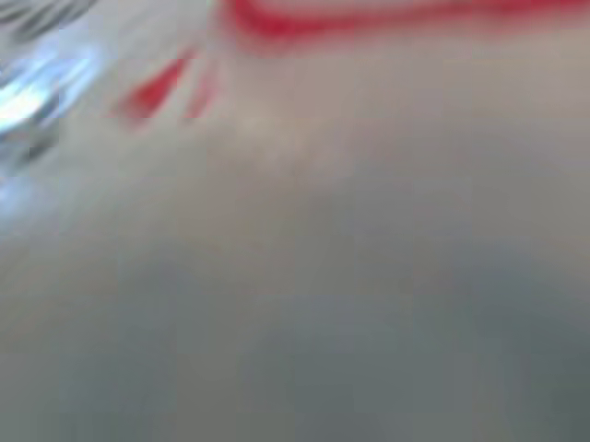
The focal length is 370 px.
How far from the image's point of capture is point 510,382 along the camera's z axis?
0.167ft

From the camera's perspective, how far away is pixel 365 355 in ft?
0.189

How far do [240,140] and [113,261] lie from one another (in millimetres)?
42

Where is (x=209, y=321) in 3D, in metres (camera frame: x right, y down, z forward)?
(-0.016, 0.020, 0.071)

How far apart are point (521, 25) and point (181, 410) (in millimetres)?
95

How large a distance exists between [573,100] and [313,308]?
0.075 m

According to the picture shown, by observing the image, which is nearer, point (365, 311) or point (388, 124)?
point (365, 311)

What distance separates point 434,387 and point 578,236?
0.127ft

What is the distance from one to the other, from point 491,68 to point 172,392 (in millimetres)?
83

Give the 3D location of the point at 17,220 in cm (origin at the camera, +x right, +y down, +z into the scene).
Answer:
(-7.0, 0.1, 9.2)

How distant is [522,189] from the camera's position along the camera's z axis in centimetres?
7.2

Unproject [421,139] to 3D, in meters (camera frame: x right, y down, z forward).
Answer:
(0.030, -0.018, 0.082)

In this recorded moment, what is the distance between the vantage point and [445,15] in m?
0.079

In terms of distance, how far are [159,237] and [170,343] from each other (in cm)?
2.6

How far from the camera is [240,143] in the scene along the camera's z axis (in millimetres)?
73

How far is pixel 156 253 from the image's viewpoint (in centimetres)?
8.3

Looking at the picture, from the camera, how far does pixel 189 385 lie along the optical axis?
0.065m

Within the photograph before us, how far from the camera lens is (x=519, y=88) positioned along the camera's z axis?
64 mm

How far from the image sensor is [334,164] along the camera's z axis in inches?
3.29
